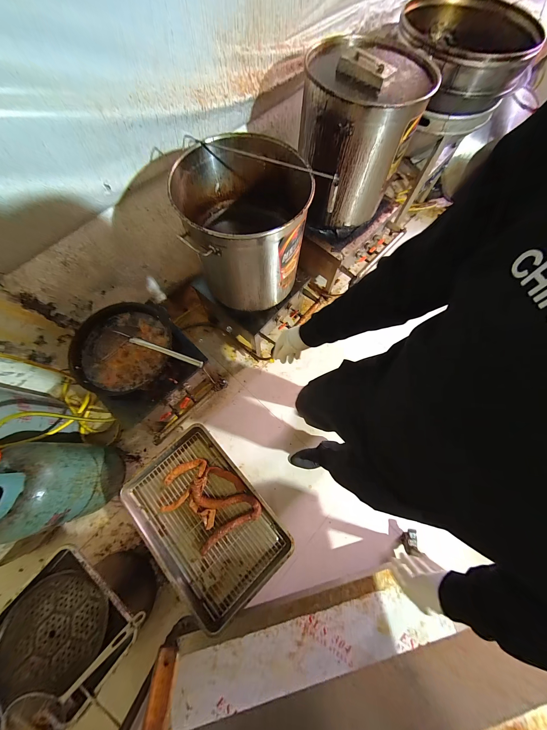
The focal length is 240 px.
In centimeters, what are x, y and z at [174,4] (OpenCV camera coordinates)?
(-31.4, -114.0, 75.1)

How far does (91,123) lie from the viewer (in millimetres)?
761

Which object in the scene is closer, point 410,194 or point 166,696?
point 166,696

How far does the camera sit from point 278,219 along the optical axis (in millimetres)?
1044

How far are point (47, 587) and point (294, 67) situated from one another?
2319 mm

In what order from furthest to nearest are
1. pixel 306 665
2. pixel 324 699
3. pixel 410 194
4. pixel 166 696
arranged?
1. pixel 410 194
2. pixel 306 665
3. pixel 324 699
4. pixel 166 696

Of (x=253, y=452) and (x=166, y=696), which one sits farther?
(x=253, y=452)

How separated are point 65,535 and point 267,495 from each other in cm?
101.1

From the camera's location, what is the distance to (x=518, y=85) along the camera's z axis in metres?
1.136

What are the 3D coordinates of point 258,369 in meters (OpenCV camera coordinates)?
(-0.091, 0.028, 1.466)

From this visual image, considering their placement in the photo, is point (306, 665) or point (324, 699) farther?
point (306, 665)

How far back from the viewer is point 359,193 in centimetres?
111.7

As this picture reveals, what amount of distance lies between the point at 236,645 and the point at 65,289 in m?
1.655

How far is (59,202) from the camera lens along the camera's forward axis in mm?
847

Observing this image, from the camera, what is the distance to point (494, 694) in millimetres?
465

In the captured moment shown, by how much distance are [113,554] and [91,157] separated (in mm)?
1644

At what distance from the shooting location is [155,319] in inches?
39.66

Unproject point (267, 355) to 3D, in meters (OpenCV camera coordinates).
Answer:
(-0.037, -0.060, 1.462)

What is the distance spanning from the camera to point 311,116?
952 millimetres

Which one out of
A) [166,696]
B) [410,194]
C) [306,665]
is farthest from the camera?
[410,194]

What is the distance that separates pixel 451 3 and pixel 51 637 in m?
3.149

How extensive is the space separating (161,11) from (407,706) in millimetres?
1942

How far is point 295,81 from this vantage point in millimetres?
1174
